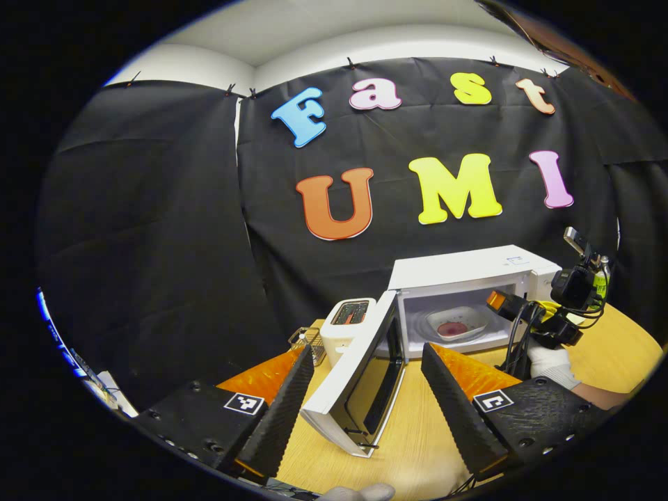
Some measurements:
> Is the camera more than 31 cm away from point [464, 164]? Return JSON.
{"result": true}
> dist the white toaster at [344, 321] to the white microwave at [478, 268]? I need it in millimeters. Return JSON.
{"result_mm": 338}
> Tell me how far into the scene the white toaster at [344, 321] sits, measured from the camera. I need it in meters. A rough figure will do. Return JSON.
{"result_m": 0.49}
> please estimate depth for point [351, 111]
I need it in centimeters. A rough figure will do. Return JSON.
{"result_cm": 76}
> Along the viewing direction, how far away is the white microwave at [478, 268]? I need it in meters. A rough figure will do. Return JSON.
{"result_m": 0.42}
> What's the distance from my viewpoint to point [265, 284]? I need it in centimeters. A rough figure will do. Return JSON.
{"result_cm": 91}
